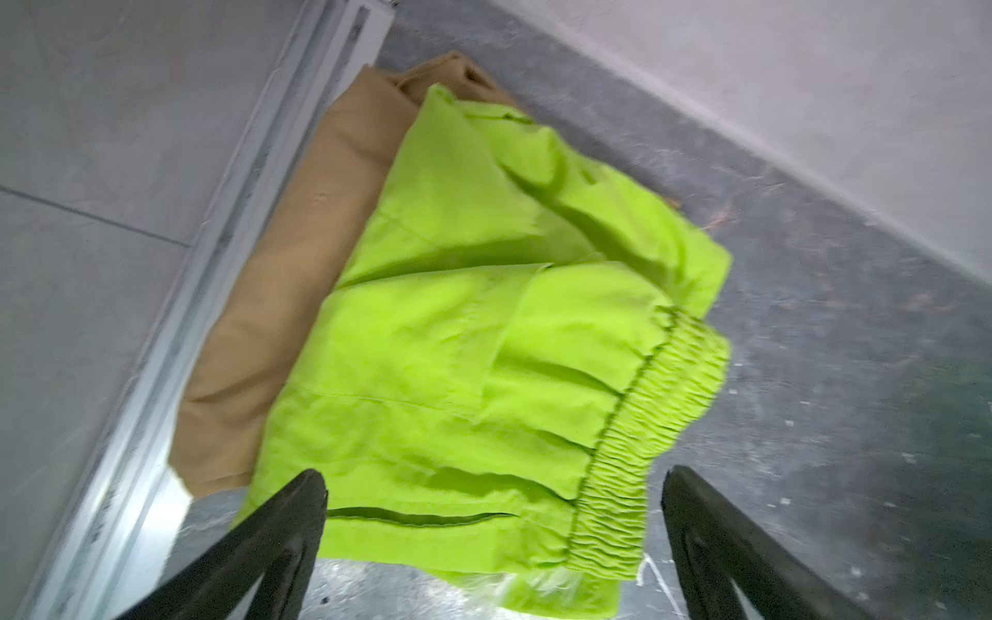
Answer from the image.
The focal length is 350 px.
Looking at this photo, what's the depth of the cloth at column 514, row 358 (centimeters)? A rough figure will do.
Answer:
21
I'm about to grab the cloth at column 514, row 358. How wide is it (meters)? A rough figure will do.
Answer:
0.22
